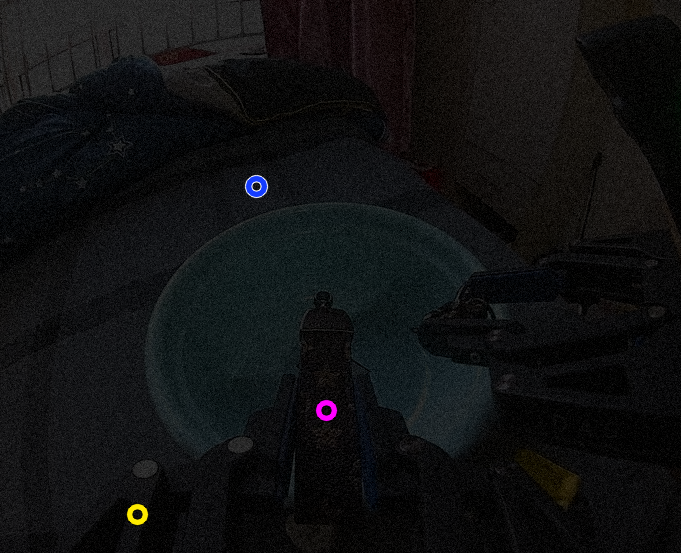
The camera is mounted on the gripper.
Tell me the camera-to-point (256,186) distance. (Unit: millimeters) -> 516 mm
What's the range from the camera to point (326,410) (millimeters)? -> 97 mm
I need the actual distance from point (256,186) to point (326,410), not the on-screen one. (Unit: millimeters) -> 484 mm
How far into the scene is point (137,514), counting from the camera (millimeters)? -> 42 mm
